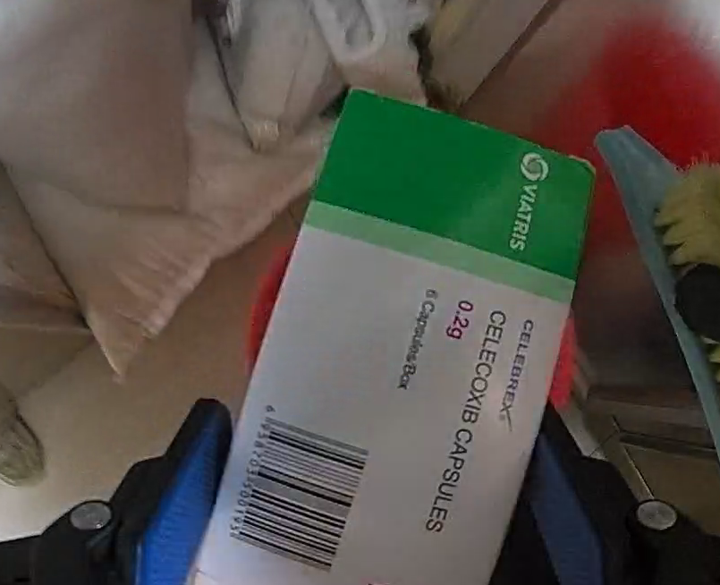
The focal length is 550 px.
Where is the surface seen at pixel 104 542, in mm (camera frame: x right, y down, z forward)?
(-38, 37, 69)

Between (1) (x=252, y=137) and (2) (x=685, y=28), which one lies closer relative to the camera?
(2) (x=685, y=28)

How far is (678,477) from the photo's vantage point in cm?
44.7

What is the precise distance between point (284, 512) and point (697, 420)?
39.5cm

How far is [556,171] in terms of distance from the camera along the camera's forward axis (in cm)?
9.7

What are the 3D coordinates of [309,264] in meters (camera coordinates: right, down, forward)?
(-0.009, -0.005, 0.098)

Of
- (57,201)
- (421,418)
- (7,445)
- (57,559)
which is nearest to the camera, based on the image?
(57,559)

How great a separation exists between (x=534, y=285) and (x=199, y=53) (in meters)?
0.390

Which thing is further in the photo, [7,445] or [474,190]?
[7,445]

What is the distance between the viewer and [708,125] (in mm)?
220

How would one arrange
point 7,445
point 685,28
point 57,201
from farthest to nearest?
point 7,445, point 57,201, point 685,28

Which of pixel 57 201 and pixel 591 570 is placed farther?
pixel 57 201

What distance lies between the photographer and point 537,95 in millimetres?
331

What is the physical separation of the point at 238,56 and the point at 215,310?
277mm

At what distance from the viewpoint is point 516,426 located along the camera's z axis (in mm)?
93

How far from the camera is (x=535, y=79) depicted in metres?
0.320

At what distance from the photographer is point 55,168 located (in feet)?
1.013

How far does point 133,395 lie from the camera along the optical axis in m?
0.544

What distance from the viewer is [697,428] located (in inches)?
14.61

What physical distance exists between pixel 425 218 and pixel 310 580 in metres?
0.070

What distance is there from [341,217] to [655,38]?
0.215 metres

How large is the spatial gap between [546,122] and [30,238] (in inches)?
15.35

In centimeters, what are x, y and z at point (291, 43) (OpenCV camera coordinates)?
(-4.9, -17.3, 35.4)
